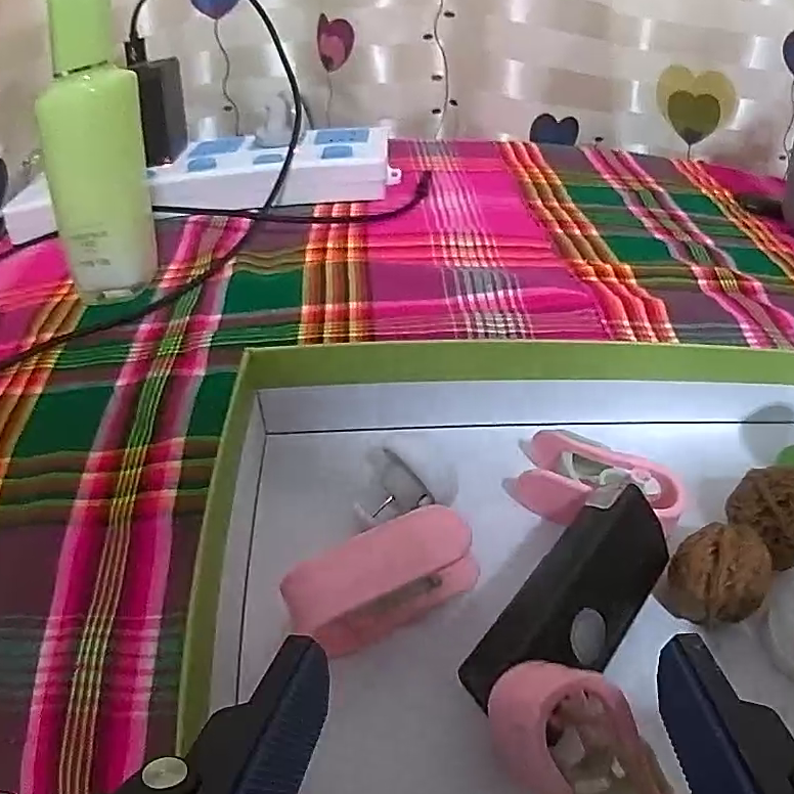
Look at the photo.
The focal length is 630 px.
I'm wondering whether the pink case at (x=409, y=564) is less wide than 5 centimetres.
yes
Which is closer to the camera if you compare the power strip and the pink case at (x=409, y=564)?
the pink case
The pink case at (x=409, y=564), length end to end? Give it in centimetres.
4.8 centimetres
